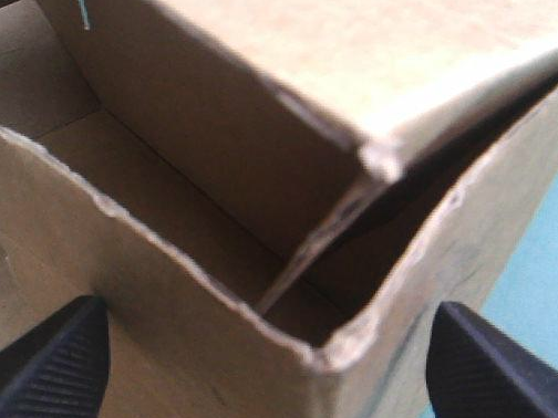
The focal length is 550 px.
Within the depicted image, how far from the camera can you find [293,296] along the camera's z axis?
26.4 cm

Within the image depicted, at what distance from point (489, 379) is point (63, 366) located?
7.4 centimetres

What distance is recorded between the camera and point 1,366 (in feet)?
0.285

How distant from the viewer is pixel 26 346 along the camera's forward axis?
0.306ft

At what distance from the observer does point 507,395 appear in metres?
0.090

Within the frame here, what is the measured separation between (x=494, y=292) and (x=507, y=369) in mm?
209

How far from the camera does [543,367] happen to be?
94 mm

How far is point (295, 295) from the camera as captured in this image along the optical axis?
0.867 ft

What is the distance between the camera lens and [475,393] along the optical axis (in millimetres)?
101

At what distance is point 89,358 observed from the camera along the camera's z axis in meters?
0.108

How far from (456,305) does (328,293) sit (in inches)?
5.68

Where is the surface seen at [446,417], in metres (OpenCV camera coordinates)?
(0.034, 0.042, 0.114)

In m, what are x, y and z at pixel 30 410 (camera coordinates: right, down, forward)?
(-0.039, 0.031, 0.086)

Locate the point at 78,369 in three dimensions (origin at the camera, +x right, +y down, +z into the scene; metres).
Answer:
(-0.038, 0.030, 0.104)

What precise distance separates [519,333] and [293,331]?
112mm

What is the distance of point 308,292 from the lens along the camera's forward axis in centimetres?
26.5
